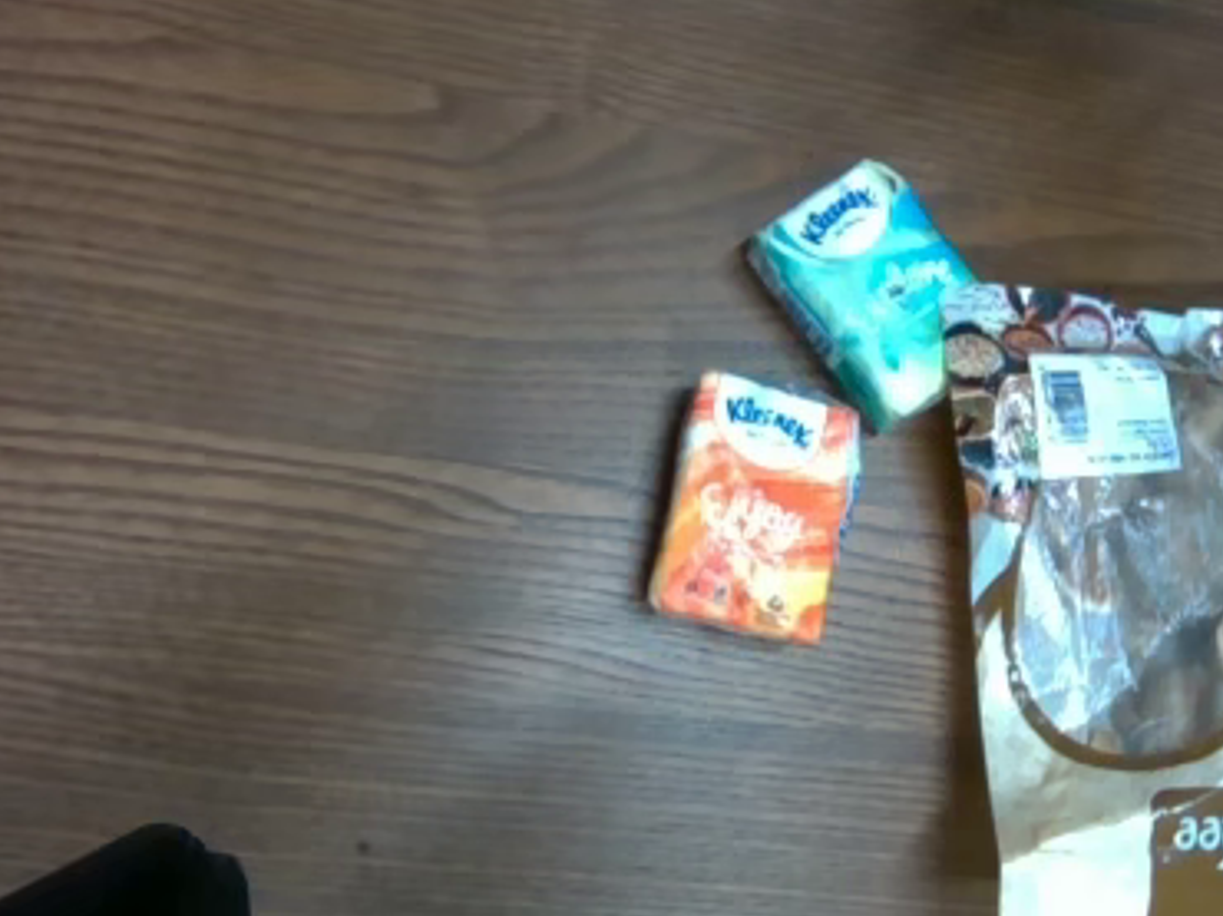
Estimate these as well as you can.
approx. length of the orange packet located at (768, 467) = 2.8 inches
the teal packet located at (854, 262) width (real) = 2.2 inches
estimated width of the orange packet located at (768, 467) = 2.0 inches
